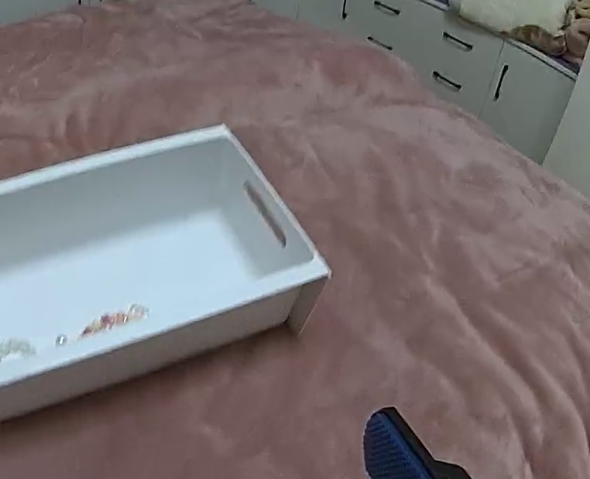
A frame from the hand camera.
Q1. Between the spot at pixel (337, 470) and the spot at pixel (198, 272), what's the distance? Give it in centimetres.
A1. Approx. 22.5 cm

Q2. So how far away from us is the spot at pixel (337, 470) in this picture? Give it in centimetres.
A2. Approx. 33.5 cm

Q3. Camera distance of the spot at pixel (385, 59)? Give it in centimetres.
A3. Approx. 86.3 cm

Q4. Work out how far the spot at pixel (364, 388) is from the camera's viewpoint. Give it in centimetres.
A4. Approx. 39.3 cm

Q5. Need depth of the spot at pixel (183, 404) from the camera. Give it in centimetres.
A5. Approx. 34.8 cm

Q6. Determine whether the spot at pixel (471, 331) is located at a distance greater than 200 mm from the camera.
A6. Yes

